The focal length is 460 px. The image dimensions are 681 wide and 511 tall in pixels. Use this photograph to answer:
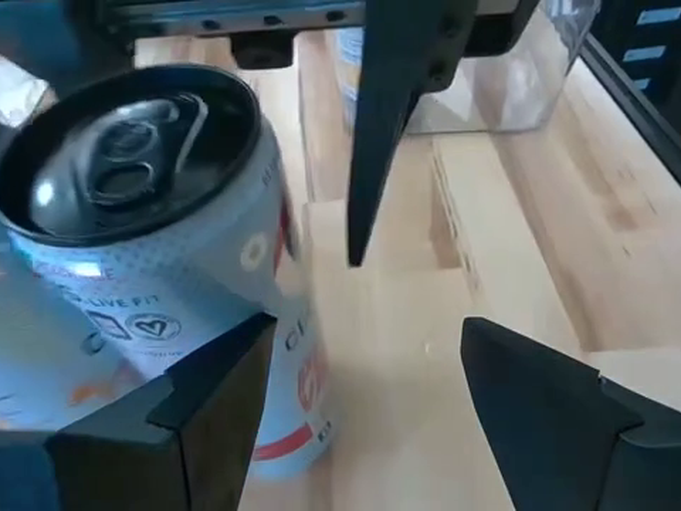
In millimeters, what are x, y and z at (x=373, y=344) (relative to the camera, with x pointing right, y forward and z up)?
(16, 227, -44)

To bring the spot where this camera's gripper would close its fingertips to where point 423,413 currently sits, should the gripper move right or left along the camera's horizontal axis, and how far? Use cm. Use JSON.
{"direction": "right", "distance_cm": 2.9}

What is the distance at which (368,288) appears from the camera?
24.7cm

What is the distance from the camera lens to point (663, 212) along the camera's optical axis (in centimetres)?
26.0

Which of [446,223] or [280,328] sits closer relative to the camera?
[280,328]

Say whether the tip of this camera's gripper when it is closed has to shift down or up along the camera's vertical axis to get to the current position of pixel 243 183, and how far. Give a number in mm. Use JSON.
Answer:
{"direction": "up", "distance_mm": 33}

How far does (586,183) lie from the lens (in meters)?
0.279

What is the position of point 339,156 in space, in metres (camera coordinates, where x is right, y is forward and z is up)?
(-0.001, 0.316, 0.067)

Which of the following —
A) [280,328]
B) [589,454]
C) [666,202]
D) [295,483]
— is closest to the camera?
[589,454]

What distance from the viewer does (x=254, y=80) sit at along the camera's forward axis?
387mm

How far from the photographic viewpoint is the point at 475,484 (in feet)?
0.603

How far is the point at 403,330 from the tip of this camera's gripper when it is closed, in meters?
0.124

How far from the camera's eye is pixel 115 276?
0.081 meters

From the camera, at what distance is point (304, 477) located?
0.626ft

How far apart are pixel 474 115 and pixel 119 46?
24.0cm

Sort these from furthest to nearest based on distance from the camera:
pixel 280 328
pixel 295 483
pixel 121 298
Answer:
pixel 295 483 > pixel 280 328 > pixel 121 298

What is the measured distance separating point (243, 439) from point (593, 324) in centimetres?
19.7

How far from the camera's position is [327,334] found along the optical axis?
9.15 inches

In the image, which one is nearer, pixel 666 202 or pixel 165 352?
pixel 165 352

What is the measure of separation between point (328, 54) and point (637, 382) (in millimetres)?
335

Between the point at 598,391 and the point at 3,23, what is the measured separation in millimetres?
163

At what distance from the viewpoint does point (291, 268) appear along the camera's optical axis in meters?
0.114

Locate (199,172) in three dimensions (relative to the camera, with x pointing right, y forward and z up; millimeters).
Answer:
(-27, 88, 16)

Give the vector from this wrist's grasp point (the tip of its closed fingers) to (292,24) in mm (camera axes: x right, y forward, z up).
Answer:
(-22, 29, 90)

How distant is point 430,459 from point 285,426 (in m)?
0.078

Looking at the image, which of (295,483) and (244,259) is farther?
(295,483)

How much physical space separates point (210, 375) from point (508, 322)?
18.6 centimetres
